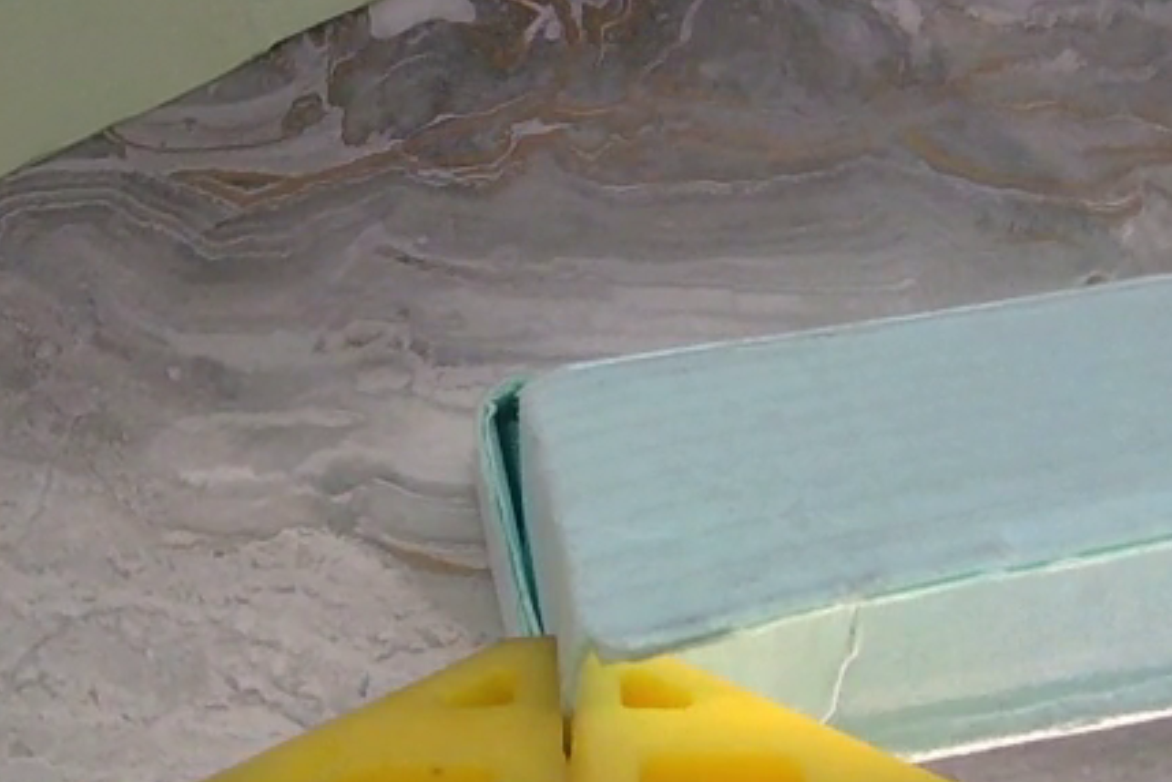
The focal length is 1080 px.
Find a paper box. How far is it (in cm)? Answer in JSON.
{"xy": [1003, 523], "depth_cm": 9.0}
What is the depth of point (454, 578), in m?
0.199
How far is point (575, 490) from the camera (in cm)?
9.3
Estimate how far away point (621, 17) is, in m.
0.224
